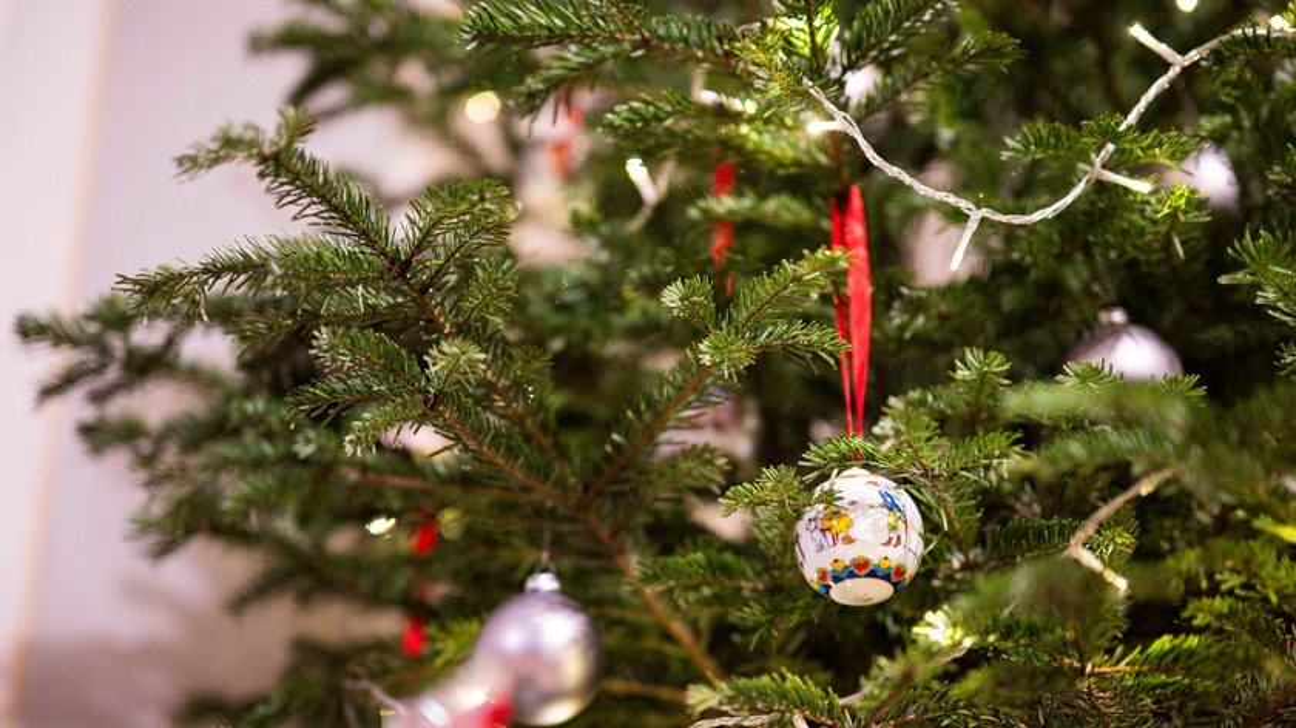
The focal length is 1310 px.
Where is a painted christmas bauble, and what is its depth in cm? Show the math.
Location: (860, 540)
Edge pixels: (833, 600), (887, 480)
Apparent span = √((887 − 833)² + (600 − 480)²) = 132 px
True span ≈ 6.3 cm
Depth = focal length × true span ÷ apparent span = 1310 × 6.3 ÷ 132 = 62.5 cm
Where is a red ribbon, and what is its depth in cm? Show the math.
Location: (853, 306)
Edge pixels: (850, 185), (857, 432)
Apparent span = √((857 − 850)² + (432 − 185)²) = 247 px
True span ≈ 13.3 cm
Depth = focal length × true span ÷ apparent span = 1310 × 13.3 ÷ 247 = 70.5 cm
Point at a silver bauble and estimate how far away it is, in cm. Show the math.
Location: (1127, 349)
Edge pixels: (1086, 337), (1182, 366)
Apparent span = √((1182 − 1086)² + (366 − 337)²) = 100 px
True span ≈ 5.6 cm
Depth = focal length × true span ÷ apparent span = 1310 × 5.6 ÷ 100 = 73.4 cm
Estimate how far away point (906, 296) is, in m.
0.768
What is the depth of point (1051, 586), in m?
0.519
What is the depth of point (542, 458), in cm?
72.0
